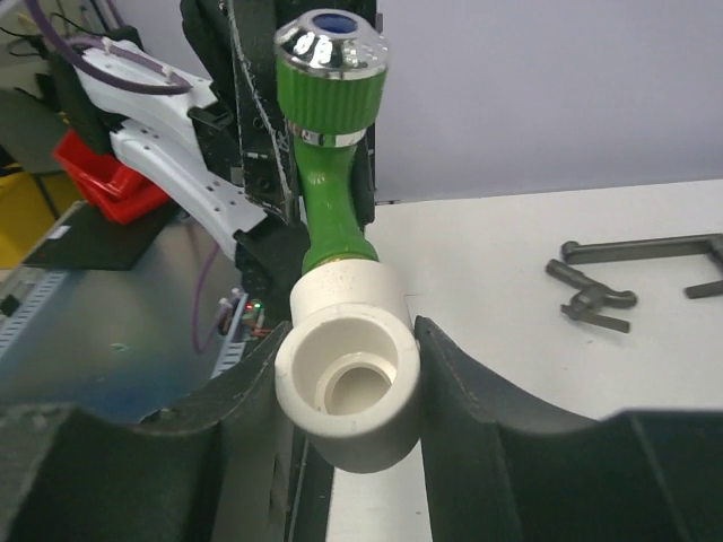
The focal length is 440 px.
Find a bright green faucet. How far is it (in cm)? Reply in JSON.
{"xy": [332, 62], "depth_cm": 13.4}
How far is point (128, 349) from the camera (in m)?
0.579
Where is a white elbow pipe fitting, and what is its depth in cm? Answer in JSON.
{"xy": [347, 360], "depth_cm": 12.2}
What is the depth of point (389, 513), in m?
0.390
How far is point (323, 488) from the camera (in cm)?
41.6
